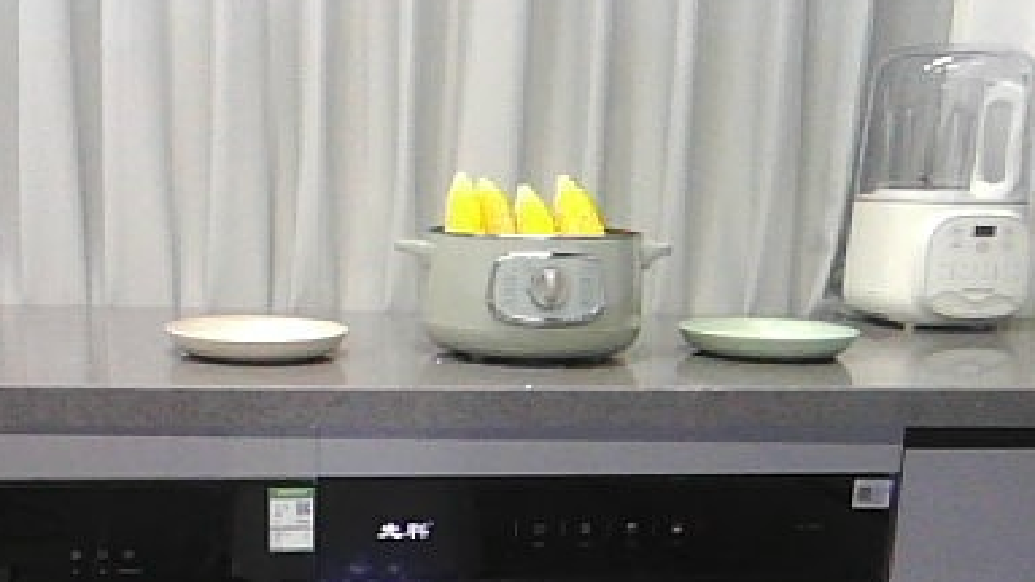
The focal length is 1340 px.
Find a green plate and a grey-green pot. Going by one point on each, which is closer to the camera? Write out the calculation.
Green plate: pixel (766, 338), depth: about 158.2 cm
Grey-green pot: pixel (537, 295), depth: about 134.4 cm
Depths: 134.4 < 158.2
Closer to the camera: grey-green pot
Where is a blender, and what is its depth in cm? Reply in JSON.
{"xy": [933, 189], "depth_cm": 178.9}
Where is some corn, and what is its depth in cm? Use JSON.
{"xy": [524, 211], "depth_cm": 152.6}
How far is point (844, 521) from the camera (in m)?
1.344
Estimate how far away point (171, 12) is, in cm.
175.5
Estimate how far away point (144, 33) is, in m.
1.742
